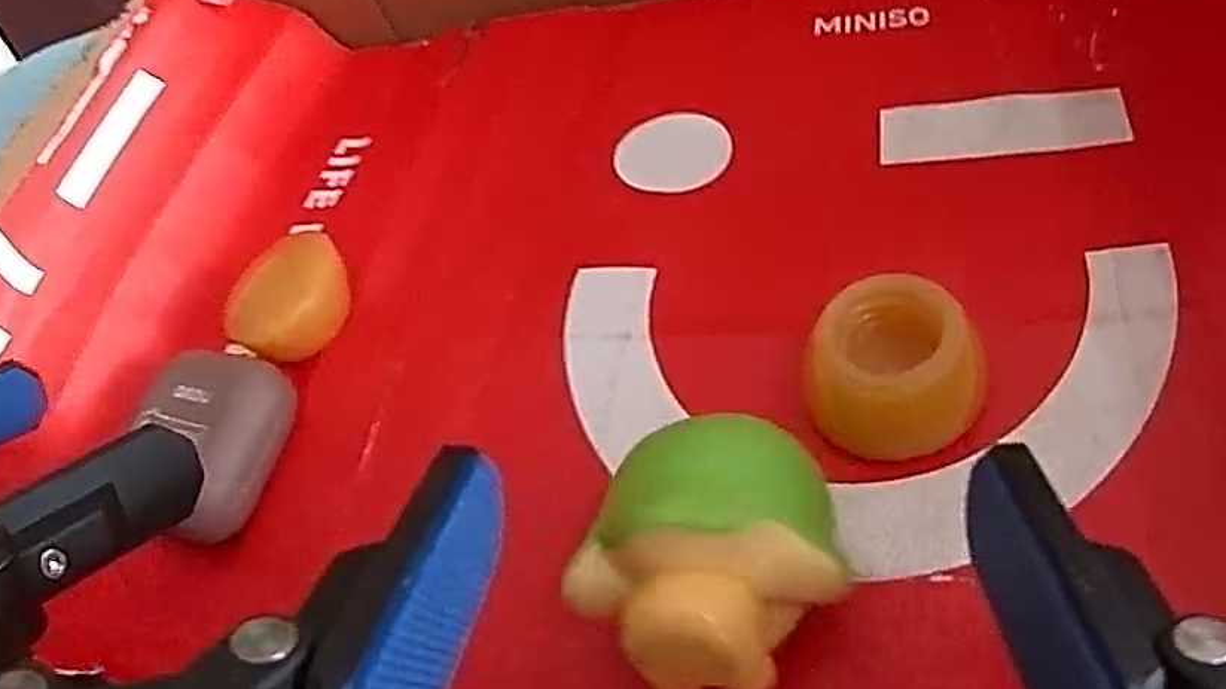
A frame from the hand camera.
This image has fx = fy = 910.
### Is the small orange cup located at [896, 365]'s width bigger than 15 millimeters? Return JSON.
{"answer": true}

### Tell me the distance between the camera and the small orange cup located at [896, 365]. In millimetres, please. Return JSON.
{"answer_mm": 168}

